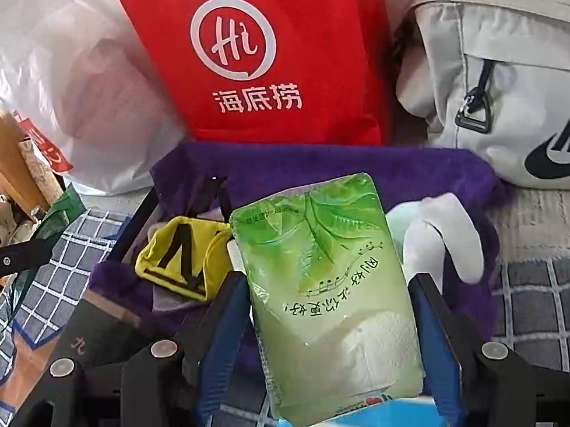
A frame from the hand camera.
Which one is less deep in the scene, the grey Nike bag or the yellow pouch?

The grey Nike bag, by the look of it.

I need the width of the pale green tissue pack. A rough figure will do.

5cm wide.

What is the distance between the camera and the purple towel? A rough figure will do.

Looks like 32cm.

